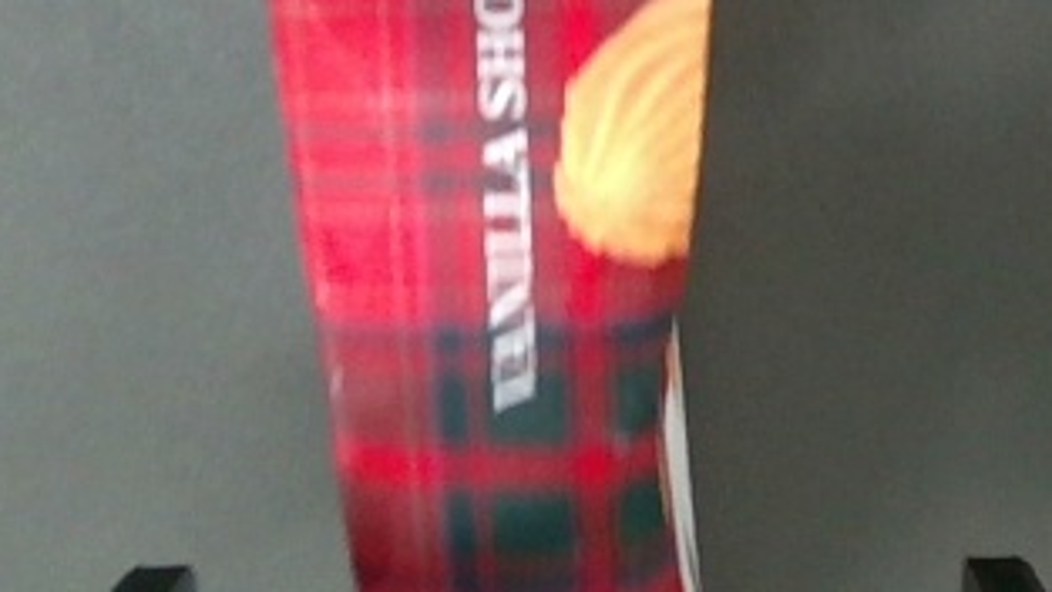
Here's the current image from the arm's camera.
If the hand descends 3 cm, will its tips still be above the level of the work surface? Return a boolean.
True.

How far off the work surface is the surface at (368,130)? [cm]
9.9 cm.

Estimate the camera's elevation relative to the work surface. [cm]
21.6 cm.

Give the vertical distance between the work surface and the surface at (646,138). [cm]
9.8 cm.

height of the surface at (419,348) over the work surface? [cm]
9.9 cm.

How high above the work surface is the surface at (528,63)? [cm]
9.8 cm.

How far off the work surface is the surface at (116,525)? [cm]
0.0 cm.

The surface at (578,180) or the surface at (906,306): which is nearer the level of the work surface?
The surface at (906,306).

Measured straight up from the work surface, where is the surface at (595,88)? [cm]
9.8 cm.

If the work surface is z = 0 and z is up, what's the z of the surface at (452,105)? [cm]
9.9 cm.

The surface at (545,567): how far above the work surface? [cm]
10.0 cm.

